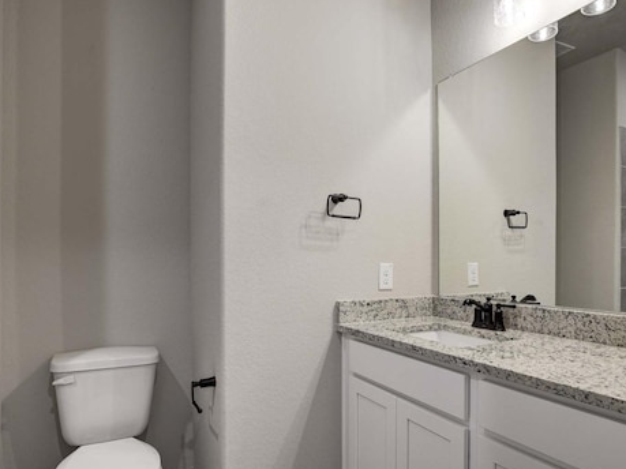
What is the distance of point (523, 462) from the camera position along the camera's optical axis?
98 cm

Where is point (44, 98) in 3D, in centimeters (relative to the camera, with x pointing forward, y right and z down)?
(191, -120, -60)

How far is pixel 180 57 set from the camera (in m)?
2.19

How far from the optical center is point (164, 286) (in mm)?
2090

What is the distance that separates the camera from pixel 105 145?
6.60ft

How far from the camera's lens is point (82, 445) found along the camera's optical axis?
5.72 ft

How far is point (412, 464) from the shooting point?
133 cm

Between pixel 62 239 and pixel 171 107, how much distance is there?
0.83 metres

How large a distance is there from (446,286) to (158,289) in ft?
4.73

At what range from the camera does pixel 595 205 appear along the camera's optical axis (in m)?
1.46

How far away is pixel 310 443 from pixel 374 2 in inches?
79.8

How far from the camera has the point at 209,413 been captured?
70.2 inches

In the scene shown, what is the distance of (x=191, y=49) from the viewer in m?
2.19

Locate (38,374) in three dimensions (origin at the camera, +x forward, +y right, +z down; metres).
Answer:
(1.84, -1.22, 0.63)

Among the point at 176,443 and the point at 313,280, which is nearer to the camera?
the point at 313,280

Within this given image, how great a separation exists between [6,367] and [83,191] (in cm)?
83

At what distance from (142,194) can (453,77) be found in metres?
1.63

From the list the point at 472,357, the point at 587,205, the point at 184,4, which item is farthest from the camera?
the point at 184,4

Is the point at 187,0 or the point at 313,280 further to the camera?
the point at 187,0

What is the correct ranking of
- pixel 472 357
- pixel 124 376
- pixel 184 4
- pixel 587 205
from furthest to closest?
pixel 184 4 > pixel 124 376 > pixel 587 205 > pixel 472 357

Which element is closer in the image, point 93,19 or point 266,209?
point 266,209

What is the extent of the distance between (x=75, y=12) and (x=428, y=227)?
195 centimetres

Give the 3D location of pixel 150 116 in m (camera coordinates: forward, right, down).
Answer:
(2.11, -0.81, -0.58)
